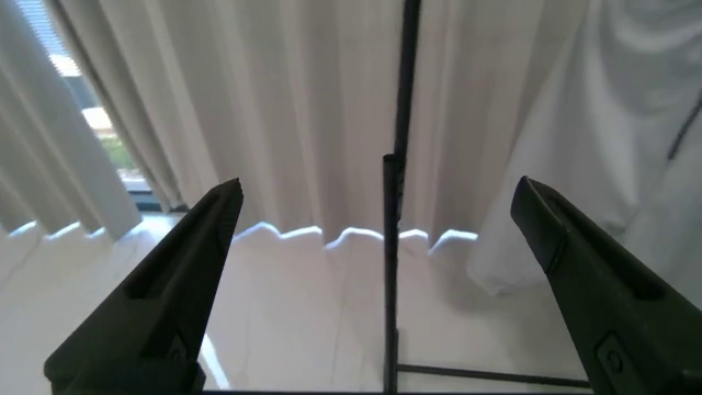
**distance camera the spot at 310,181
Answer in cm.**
Roughly 131.9 centimetres from the viewpoint.

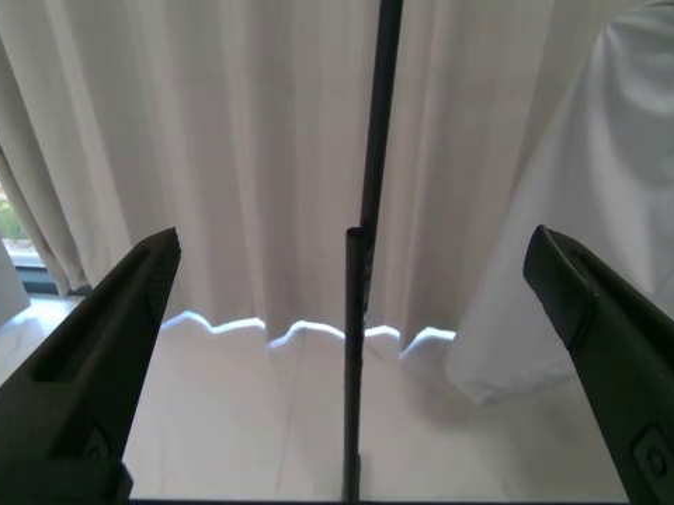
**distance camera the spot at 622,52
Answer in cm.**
Roughly 53.7 centimetres from the viewpoint.

